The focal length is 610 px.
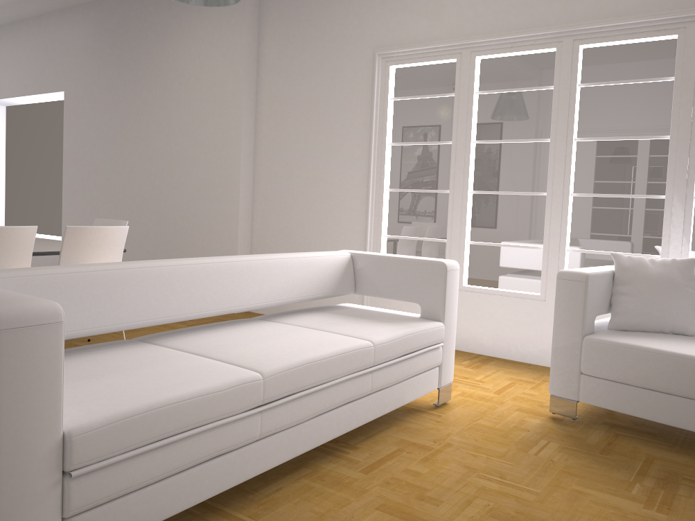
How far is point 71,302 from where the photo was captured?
2289 millimetres

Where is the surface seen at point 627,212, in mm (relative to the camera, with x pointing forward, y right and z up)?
(4313, 1971, 339)

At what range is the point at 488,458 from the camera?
287 cm

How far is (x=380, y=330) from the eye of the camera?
3076 millimetres

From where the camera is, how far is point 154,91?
6847mm

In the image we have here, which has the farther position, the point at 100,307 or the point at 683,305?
the point at 683,305

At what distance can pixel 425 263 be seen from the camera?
353cm

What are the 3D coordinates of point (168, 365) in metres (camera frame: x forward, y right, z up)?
(2.25, -0.65, -0.38)

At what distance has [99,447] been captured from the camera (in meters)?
1.72

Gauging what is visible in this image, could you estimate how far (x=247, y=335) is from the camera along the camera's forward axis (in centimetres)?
280

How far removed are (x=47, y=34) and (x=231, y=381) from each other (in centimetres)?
770

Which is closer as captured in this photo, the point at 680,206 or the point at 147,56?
the point at 680,206

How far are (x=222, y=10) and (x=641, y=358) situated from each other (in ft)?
16.8

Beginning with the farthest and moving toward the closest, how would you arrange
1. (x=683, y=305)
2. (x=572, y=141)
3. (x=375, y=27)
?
(x=375, y=27)
(x=572, y=141)
(x=683, y=305)

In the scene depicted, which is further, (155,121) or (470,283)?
(155,121)

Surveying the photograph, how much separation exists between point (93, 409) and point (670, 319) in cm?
302

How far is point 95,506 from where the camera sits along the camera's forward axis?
1.76 metres

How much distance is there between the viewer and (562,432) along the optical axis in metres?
3.25

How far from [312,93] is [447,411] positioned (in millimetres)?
3479

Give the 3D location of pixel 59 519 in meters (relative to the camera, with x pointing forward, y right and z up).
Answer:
(1.66, -0.77, -0.69)

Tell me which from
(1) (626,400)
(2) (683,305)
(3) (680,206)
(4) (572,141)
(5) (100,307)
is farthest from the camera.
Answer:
(4) (572,141)

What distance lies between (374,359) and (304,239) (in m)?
3.18

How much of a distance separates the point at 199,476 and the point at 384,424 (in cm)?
139
